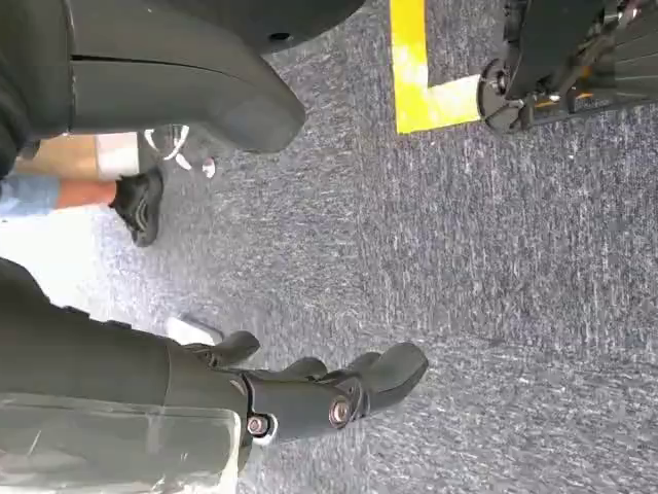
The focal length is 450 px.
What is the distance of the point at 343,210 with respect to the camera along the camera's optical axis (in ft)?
2.72

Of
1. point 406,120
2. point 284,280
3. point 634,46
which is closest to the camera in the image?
point 634,46

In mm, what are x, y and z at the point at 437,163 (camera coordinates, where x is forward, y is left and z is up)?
(680, -162, 126)

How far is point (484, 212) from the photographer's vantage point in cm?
63.4

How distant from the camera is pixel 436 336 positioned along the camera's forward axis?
71.0 centimetres

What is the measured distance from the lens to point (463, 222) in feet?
2.16

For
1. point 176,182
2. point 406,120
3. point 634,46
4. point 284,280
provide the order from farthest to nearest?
point 176,182 > point 284,280 > point 406,120 > point 634,46

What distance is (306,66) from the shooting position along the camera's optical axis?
861 millimetres

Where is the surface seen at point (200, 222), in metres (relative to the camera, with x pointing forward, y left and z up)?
(1.217, 0.356, 0.067)

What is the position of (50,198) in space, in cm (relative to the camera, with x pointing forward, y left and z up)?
(129.0, 83.9, 14.8)

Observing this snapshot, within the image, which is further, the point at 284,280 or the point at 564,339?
the point at 284,280

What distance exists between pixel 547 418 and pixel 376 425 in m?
0.31

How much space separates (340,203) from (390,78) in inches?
9.14

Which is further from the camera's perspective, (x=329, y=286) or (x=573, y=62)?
(x=329, y=286)

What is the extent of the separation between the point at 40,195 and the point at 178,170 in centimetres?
41.9

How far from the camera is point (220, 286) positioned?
1175 millimetres

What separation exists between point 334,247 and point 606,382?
0.47m

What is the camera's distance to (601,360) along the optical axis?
549mm

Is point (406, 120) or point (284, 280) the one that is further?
point (284, 280)

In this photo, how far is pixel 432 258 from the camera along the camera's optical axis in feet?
2.31

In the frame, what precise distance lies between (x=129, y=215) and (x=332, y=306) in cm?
87.3

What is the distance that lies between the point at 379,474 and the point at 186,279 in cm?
78.6

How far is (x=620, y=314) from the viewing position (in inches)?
20.87
